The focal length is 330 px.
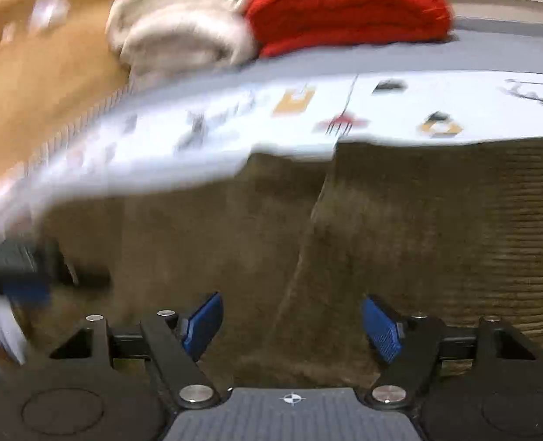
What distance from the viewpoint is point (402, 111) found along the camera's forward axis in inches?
18.96

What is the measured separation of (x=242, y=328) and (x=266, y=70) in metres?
0.86

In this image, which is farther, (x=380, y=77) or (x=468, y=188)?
(x=380, y=77)

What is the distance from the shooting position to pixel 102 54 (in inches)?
40.93

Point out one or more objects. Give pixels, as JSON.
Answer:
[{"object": "pants", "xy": [449, 235]}]

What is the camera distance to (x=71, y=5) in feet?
2.80

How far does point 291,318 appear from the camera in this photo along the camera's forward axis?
0.762ft

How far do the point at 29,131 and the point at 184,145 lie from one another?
68.2cm

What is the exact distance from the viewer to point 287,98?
655mm

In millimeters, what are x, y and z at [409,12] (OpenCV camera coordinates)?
(361, -560, 687)

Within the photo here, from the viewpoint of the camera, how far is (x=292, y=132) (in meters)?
0.52

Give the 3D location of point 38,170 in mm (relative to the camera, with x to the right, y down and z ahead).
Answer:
(-743, -157, 834)

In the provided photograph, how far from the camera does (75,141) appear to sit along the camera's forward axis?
3.058ft

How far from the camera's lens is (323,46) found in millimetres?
891

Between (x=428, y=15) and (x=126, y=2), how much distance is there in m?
1.05

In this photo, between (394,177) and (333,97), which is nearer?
(394,177)

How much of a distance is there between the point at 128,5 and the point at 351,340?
1.32 m

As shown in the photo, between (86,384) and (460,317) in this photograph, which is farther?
(460,317)
